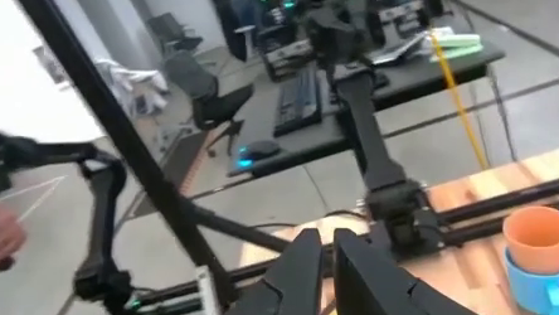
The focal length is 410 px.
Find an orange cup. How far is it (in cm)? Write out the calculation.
Pixel: (538, 227)
Edges: (538, 206), (538, 274)
Size in the image = 274 − 206 = 68 px
Actual size ≈ 9.0 cm
Distance from the camera = focal length × actual size ÷ size in the image = 410 × 9.0 ÷ 68 = 54.3 cm
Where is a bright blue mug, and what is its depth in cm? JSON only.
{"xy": [545, 292], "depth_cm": 51.5}
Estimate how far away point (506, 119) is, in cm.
272.7
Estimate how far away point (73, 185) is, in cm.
449.5
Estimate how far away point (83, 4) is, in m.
4.490
